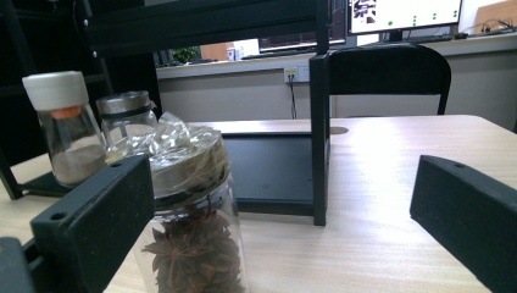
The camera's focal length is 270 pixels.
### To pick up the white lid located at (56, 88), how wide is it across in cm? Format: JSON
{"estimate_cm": 4}

